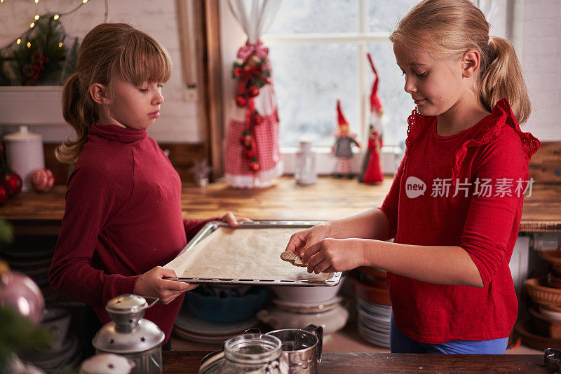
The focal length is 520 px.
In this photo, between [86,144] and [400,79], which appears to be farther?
[400,79]

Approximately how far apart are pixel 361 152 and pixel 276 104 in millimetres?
553

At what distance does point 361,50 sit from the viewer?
2.82 m

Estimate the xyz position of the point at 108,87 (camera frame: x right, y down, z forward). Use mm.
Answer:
(-447, -259, 1351)

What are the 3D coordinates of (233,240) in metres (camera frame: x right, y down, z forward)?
(-0.14, 0.16, 1.54)

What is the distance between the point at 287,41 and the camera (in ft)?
9.33

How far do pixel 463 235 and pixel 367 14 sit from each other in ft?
6.57

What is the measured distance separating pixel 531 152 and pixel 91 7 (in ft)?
7.48

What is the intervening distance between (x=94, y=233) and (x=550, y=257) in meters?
1.90

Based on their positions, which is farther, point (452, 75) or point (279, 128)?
point (279, 128)

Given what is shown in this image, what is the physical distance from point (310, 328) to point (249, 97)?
1.80 metres

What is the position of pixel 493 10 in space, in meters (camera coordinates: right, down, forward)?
(1.00, -0.84, 2.46)

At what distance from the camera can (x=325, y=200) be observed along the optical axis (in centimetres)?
241

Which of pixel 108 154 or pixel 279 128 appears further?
pixel 279 128

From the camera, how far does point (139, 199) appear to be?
1343mm

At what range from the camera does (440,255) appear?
3.44ft

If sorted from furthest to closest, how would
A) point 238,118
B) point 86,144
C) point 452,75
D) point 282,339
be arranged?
point 238,118 > point 86,144 > point 452,75 > point 282,339

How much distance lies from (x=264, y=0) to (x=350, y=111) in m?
0.76

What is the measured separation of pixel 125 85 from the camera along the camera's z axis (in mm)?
1350

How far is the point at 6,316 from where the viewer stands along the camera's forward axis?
53cm

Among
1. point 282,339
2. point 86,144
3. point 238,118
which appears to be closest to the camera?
point 282,339

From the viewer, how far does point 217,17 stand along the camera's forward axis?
8.90 ft

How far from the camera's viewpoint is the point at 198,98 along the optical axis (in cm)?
272
